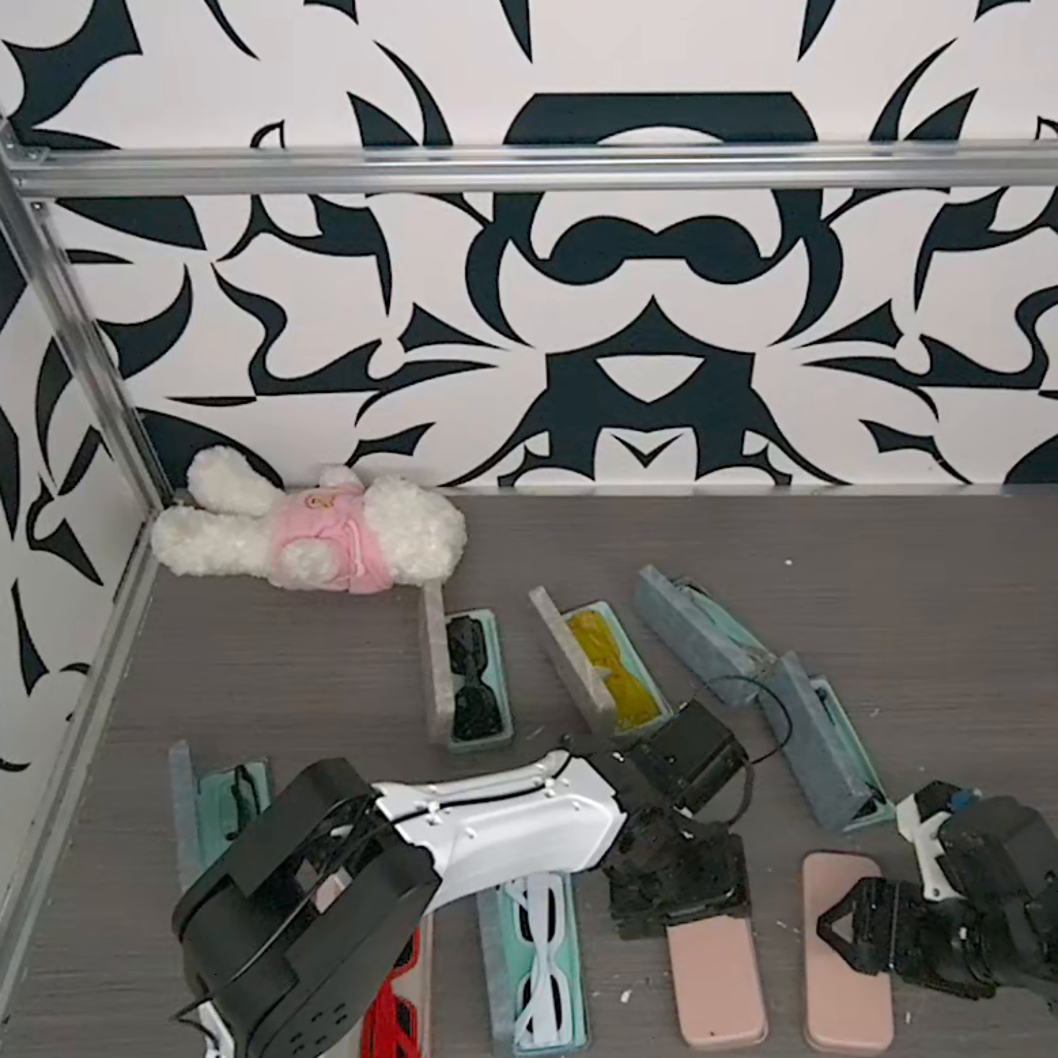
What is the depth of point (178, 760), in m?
0.907
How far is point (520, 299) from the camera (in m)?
1.071
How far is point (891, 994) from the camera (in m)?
0.836
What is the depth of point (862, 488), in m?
1.261
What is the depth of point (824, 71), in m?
0.891
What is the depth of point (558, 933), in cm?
87.9
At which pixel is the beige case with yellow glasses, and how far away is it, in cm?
(608, 676), 104.7 cm
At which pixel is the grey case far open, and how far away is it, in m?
(736, 664), 0.981 m
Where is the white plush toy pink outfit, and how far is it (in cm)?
(363, 537), 106.9 cm
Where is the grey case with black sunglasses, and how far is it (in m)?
(483, 707), 1.055 m
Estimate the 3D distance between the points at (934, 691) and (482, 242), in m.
0.637
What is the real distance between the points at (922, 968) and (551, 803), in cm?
30.9
